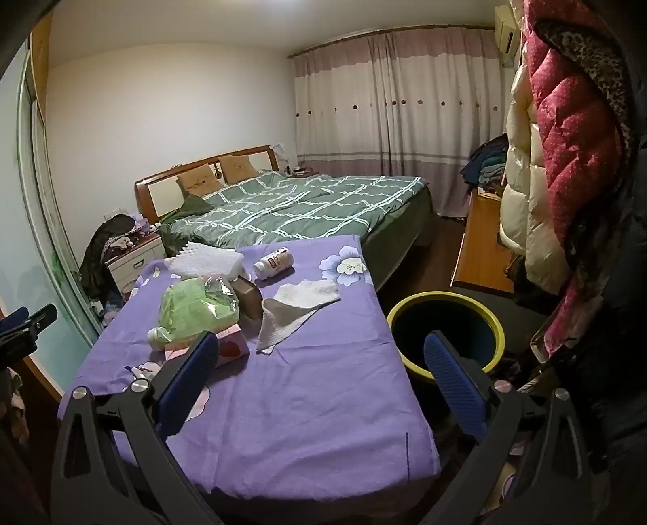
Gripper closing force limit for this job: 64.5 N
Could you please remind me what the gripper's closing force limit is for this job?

64.5 N

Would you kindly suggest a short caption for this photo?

Gripper view of a lived-in room

Compared to the spot at pixel (520,223), how much farther from the lens is the wooden desk seen at (481,250), in m? Return JSON.

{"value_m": 0.491}

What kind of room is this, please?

A bedroom

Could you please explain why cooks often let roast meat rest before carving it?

Resting helps the meat hold on to more of its juices when it is carved.

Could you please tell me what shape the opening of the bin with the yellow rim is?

The opening of the bin is round.

Work out how far the pink box seen at (231,347) is from the camera's viewpoint. In m, please. Return JSON.

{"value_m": 0.322}

